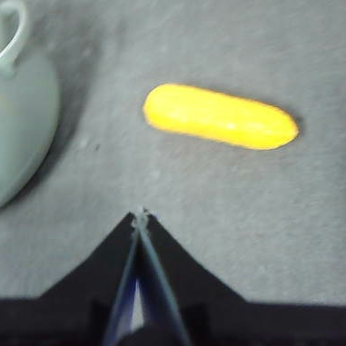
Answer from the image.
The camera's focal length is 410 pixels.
From the hand's current position, the corn at pixel [219, 117] is to the right.
The along-axis distance from the fingertips to the corn at pixel [219, 117] works out to 20.6 cm.
